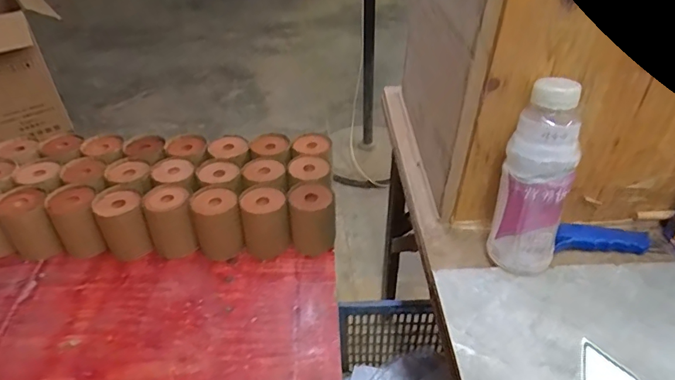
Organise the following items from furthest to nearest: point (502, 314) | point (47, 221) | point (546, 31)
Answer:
point (47, 221)
point (502, 314)
point (546, 31)

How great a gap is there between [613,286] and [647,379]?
0.329 ft

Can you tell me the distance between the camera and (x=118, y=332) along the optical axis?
72.5 cm

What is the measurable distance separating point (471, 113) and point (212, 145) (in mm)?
626

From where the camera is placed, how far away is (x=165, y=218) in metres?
0.817

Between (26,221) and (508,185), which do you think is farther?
(26,221)

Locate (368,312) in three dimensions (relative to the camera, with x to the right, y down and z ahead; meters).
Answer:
(0.067, 0.262, 0.988)

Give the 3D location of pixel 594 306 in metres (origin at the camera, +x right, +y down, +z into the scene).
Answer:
(0.254, 0.115, 0.456)

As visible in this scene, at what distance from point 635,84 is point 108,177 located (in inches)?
33.32

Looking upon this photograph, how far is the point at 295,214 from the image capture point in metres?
0.809

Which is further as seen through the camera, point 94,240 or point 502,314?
point 94,240

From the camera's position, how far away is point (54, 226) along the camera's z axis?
0.809 metres

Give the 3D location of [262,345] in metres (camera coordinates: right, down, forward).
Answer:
(-0.116, 0.241, 0.714)

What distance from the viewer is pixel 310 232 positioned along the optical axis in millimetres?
835

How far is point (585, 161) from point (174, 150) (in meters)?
0.762

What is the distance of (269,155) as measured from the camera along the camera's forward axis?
95.5 cm

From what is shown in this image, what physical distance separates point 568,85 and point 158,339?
66.4 centimetres

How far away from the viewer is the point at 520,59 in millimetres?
423

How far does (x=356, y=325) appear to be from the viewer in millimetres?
1015

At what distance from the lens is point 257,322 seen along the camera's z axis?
0.745 m

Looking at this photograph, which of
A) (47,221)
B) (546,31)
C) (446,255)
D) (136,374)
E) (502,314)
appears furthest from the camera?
(47,221)

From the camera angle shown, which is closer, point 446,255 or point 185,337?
point 446,255

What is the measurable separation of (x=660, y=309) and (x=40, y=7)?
6.912ft
